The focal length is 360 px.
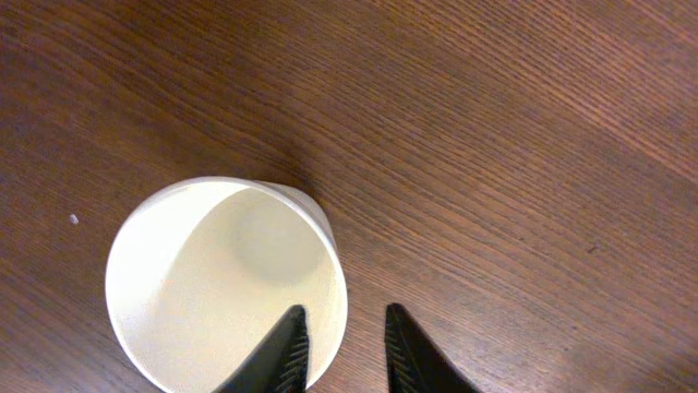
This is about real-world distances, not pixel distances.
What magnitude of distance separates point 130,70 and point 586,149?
245 millimetres

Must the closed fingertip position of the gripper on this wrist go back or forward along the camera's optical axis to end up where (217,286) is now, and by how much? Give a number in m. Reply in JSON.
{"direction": "forward", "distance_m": 0.073}

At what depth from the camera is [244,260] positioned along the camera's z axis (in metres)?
0.190

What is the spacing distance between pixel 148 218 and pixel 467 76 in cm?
16.0

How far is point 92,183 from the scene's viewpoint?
0.631 feet

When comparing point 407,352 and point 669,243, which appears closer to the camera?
point 407,352

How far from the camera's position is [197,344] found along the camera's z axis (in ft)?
0.449

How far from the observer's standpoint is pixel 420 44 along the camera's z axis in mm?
182

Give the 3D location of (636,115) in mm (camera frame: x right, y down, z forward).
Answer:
(151, -44, 185)

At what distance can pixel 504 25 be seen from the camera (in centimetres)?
18.0

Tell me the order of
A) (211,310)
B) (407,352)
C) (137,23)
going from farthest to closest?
(137,23), (211,310), (407,352)

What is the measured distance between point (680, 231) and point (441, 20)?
174 mm

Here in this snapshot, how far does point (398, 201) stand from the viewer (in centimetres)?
19.1

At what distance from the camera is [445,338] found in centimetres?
20.0

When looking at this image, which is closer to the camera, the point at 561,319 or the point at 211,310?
the point at 211,310

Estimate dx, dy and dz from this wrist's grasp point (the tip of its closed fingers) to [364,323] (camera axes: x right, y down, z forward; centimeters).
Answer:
(0.9, 3.7, 10.5)

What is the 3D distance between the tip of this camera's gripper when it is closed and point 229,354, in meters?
0.074

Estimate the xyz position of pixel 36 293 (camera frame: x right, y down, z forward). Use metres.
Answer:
(-0.180, 0.055, 0.201)

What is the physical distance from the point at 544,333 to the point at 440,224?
0.088m

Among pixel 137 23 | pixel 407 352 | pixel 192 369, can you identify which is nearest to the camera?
pixel 407 352

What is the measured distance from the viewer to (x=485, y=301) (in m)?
0.198

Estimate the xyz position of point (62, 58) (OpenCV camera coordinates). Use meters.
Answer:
(-0.152, -0.073, 0.185)

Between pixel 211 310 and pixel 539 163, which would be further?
pixel 539 163

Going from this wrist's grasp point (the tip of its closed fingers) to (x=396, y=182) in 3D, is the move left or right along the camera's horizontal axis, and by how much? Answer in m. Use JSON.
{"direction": "right", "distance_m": 0.026}

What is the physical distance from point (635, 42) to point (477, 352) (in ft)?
0.608

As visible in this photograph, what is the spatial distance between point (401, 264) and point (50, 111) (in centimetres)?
20.7

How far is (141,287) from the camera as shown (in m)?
0.125
